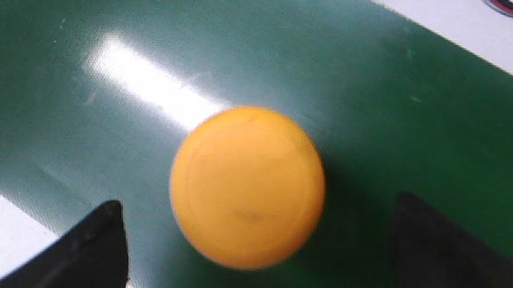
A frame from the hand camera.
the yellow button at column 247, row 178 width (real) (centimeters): 4.2
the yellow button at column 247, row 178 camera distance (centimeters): 11.9
